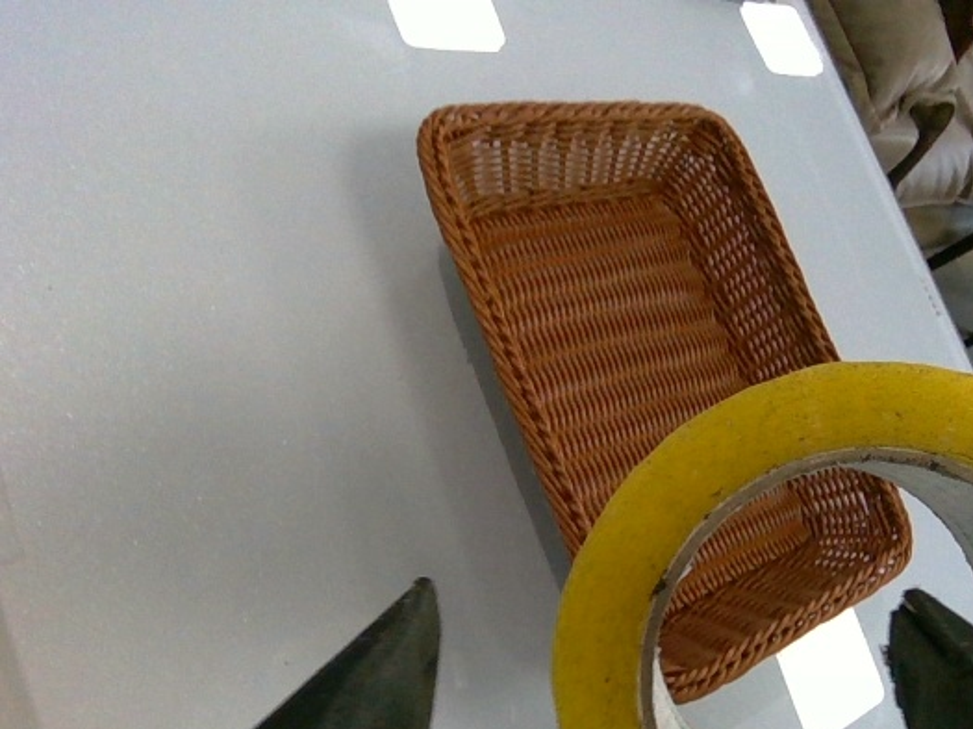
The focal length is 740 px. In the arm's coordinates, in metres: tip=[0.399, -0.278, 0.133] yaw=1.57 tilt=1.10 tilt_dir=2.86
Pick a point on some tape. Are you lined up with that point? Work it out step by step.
Tape: pixel (612, 633)
Where the gripper would land if lowered vertically: (596, 636)
Offset right in the image ≈ 0.003 m
Offset up in the image ≈ 0.001 m
Image right, in the arm's axes = (cos(yaw), sin(yaw)) = (cos(1.57), sin(1.57)) = (0.001, 1.000)
Image up, in the arm's axes = (-sin(yaw), cos(yaw)) = (-1.000, 0.001)
Move = offset right × image right + offset up × image up = 0.003 × (0.001, 1.000) + 0.001 × (-1.000, 0.001) = (-0.001, 0.003) m
Goal = tip + move = (0.399, -0.278) + (-0.001, 0.003) = (0.398, -0.275) m
Distance to move = √((-0.001)² + 0.003²) = 0.003 m
Lined up (within 0.02 m)? 0.003 < 0.02, so yes
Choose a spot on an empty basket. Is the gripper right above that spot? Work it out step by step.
Empty basket: pixel (612, 299)
Where the gripper would land if lowered vertically: (596, 636)
Offset right in the image ≈ 0.137 m
Offset up in the image ≈ 0.288 m
Image right, in the arm's axes = (cos(yaw), sin(yaw)) = (cos(1.57), sin(1.57)) = (0.001, 1.000)
Image up, in the arm's axes = (-sin(yaw), cos(yaw)) = (-1.000, 0.001)
Move = offset right × image right + offset up × image up = 0.137 × (0.001, 1.000) + 0.288 × (-1.000, 0.001) = (-0.288, 0.137) m
Goal = tip + move = (0.399, -0.278) + (-0.288, 0.137) = (0.111, -0.141) m
Distance to move = √((-0.288)² + 0.137²) = 0.319 m
Lined up (within 0.02 m)? 0.319 ≥ 0.02, so no
